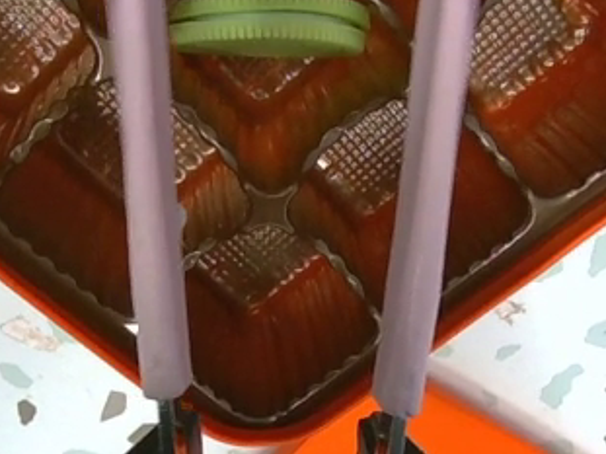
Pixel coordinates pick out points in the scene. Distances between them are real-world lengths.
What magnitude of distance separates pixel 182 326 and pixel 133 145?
0.024 metres

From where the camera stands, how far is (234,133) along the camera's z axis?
0.168 metres

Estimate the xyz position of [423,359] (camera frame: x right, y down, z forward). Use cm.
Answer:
(1.7, 1.8, 10.5)

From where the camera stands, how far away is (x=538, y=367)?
0.835 ft

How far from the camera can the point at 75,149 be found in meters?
0.195

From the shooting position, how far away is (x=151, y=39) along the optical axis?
0.099 meters

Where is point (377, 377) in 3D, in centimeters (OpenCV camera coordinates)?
(1.0, 2.1, 10.7)

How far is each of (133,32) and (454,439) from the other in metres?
0.204

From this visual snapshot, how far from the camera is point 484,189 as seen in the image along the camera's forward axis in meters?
0.176

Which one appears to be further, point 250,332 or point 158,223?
point 250,332

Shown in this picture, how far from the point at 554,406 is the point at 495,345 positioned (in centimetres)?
3.8

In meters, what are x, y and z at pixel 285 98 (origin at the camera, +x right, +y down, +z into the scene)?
(-0.004, -0.028, 0.174)

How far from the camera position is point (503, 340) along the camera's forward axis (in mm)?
248

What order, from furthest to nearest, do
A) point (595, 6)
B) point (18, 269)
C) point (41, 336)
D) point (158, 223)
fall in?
point (41, 336)
point (595, 6)
point (18, 269)
point (158, 223)

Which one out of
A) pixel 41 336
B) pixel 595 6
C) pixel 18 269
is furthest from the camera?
pixel 41 336

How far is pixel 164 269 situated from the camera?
100 mm

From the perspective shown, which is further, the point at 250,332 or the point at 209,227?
the point at 250,332

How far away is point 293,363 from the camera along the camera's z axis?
190 mm

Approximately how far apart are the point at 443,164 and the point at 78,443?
19.1cm

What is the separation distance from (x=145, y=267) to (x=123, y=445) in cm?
17.0

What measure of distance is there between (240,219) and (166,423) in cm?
6.4

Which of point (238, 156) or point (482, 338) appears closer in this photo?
point (238, 156)

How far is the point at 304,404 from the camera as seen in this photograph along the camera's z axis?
18.5 cm
